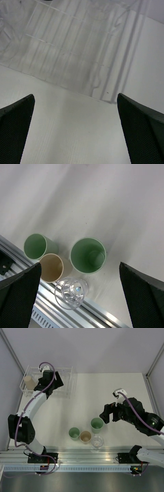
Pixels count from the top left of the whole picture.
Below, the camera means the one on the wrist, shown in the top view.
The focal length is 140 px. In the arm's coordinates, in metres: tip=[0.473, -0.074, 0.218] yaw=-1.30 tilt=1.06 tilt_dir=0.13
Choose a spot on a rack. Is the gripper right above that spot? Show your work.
Rack: at (131, 47)
Where the gripper would land: (56, 100)
Error right in the image ~ 0.218 m
Error up in the image ~ 0.154 m
Image right, in the arm's axes = (cos(yaw), sin(yaw)) = (cos(-1.30), sin(-1.30)) = (0.267, -0.964)
Image up, in the arm's axes = (-sin(yaw), cos(yaw)) = (0.964, 0.267)
Move = error right * image right + error up * image up = 0.218 * (0.267, -0.964) + 0.154 * (0.964, 0.267) = (0.207, -0.169) m
Goal = tip + move = (0.473, -0.074) + (0.207, -0.169) = (0.680, -0.243) m
Length of the move = sqrt(0.207**2 + (-0.169)**2) = 0.267 m
Lined up (within 0.02 m)? 0.267 >= 0.02, so no
